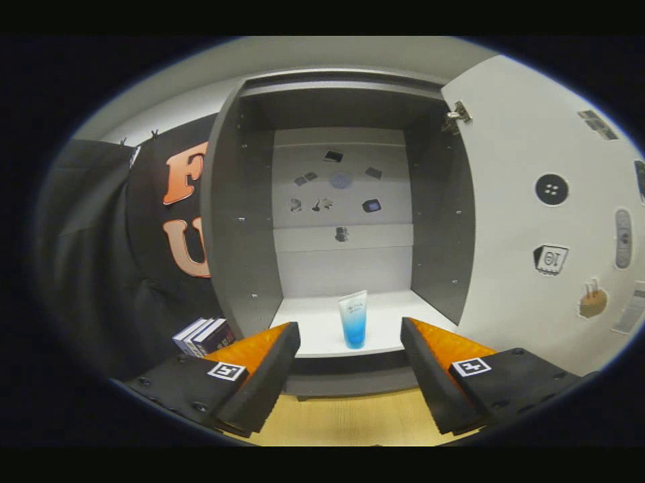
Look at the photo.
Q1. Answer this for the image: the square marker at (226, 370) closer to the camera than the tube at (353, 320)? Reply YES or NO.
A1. YES.

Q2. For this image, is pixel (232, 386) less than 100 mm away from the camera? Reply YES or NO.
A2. YES.

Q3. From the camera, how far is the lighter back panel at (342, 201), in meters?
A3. 0.588 m.

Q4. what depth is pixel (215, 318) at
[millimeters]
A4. 560 mm.

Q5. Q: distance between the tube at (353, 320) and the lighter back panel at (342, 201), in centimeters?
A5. 38.6 cm.

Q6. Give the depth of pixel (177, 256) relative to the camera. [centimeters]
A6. 72.9 cm.

